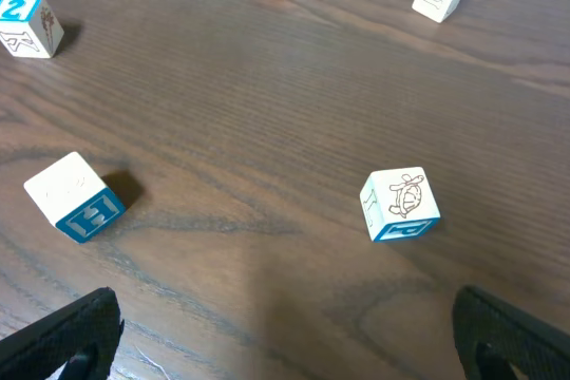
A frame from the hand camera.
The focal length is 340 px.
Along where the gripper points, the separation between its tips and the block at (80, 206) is 76 mm.
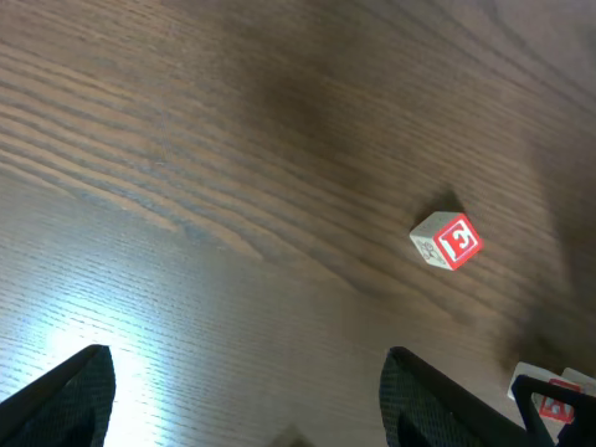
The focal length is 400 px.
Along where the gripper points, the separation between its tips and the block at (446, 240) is 175 mm.
